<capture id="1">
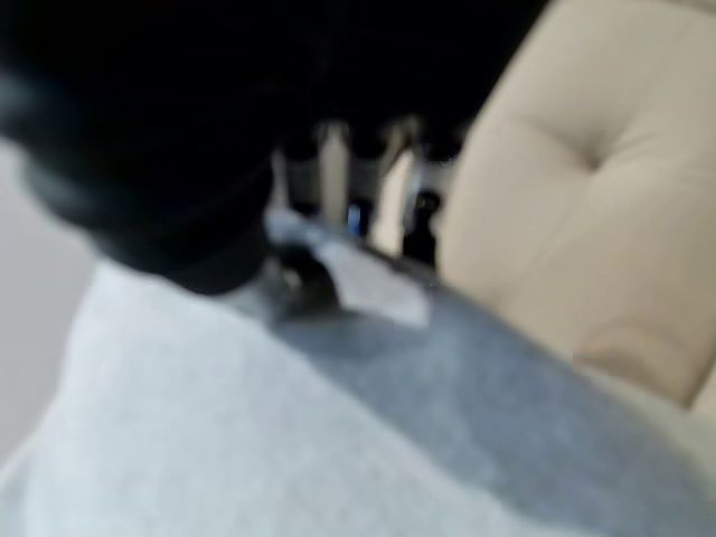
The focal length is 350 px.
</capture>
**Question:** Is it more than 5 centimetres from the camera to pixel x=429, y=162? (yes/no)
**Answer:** Yes.

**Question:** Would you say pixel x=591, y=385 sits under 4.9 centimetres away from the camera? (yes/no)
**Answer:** No.

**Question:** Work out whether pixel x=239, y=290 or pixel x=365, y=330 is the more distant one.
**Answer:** Pixel x=365, y=330 sits farther back.

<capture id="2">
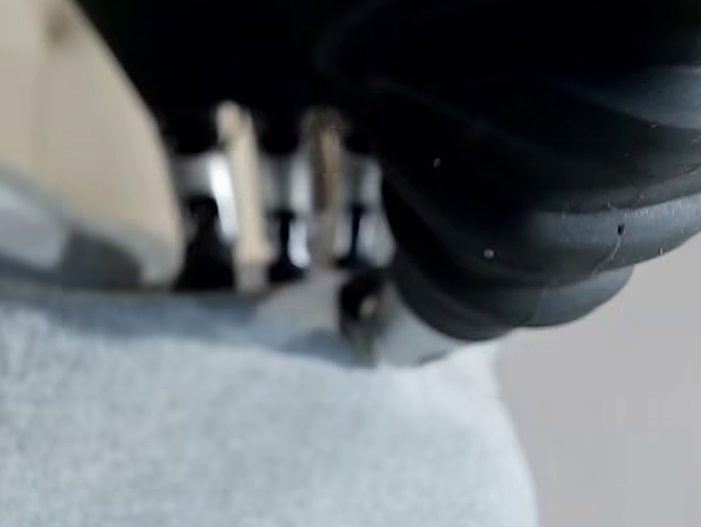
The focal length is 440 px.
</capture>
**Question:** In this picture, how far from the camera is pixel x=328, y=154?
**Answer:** Somewhere near 12.7 centimetres.

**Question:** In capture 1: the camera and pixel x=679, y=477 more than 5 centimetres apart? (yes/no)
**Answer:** Yes.

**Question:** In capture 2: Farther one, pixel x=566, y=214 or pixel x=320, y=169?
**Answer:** The more distant is pixel x=320, y=169.

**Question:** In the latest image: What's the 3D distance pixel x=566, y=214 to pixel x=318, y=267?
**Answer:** Roughly 7.5 centimetres.

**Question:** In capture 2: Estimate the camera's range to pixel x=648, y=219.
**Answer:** Roughly 6.4 centimetres from the viewpoint.

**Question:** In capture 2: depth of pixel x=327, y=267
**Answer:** Somewhere near 12.5 centimetres.

